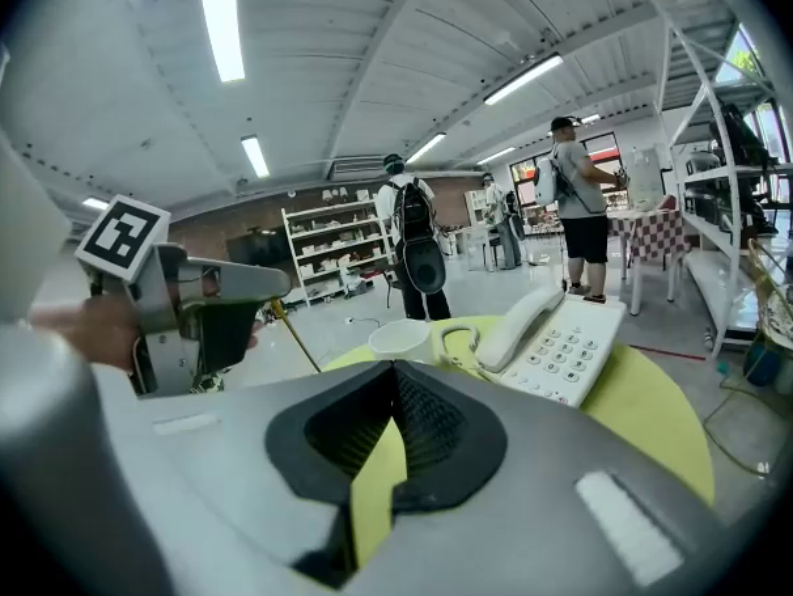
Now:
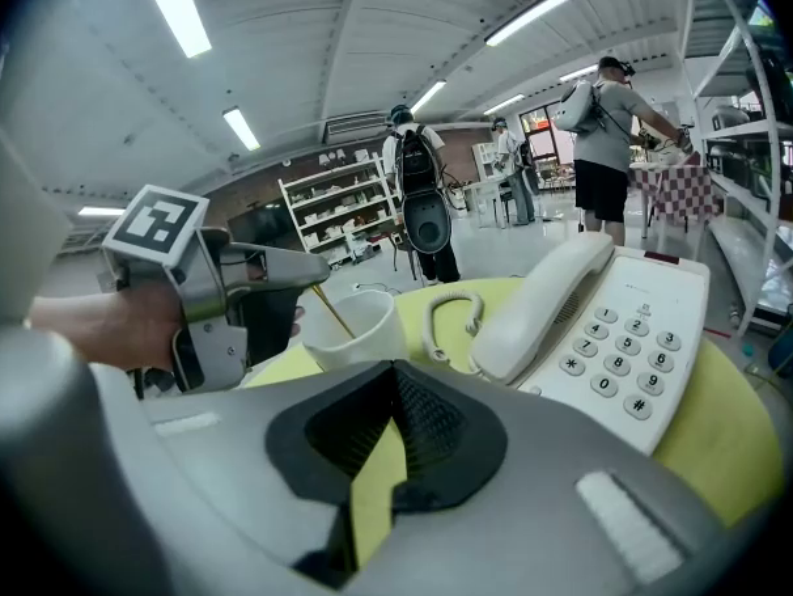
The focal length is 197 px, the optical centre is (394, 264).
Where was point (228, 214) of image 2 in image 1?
[226, 235]
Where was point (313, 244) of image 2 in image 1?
[308, 274]
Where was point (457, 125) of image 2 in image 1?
[452, 173]
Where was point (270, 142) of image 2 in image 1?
[279, 172]
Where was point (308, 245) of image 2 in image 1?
[302, 275]
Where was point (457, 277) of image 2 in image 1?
[447, 315]
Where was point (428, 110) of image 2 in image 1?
[427, 159]
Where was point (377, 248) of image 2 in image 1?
[370, 284]
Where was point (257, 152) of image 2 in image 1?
[265, 180]
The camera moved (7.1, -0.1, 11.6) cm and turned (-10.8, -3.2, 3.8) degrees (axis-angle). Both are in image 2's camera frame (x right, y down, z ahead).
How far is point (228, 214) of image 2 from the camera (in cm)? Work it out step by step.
Match in image 1: (226, 235)
Lens distortion: too large to triangulate
Depth by eye: about 319.6 cm
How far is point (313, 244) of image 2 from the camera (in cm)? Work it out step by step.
Match in image 1: (308, 274)
Lens distortion: small
Corrected for the turn = (308, 274) rotated by (10.8, 3.2, -3.8) degrees = (320, 242)
Disparity in x = 320 - 313 = 7 px, too small to triangulate
Depth by eye: about 345.3 cm
